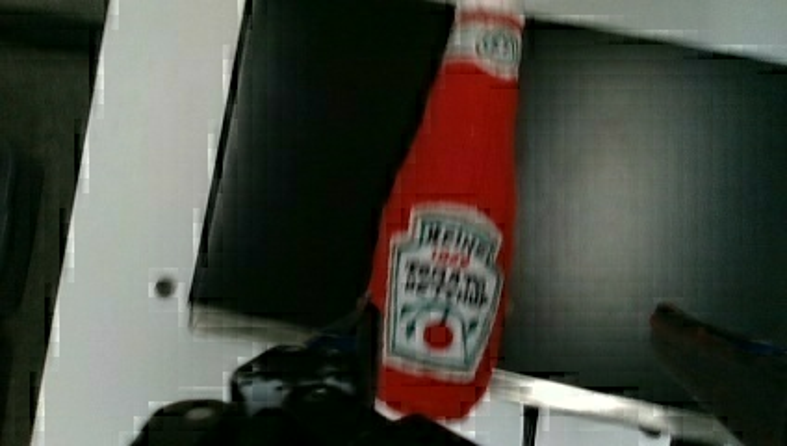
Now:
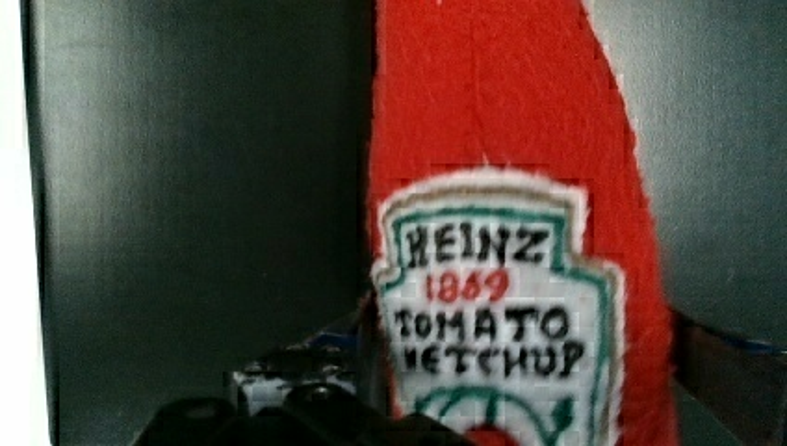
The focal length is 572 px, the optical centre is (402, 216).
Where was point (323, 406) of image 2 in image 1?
on the gripper
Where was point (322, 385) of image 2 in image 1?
on the gripper
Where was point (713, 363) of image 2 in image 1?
on the gripper
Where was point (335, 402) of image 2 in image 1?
on the gripper
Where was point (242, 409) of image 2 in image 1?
on the gripper
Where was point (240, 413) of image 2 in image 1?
on the gripper
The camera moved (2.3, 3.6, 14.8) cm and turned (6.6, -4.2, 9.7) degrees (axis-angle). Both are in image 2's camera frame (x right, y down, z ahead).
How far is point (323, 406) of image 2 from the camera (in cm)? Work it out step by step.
Match in image 1: it moves with the camera, so can't triangulate
Depth by eye ≈ 9.9 cm
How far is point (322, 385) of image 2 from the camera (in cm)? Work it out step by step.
Match in image 1: it moves with the camera, so can't triangulate
Depth by eye ≈ 10.4 cm
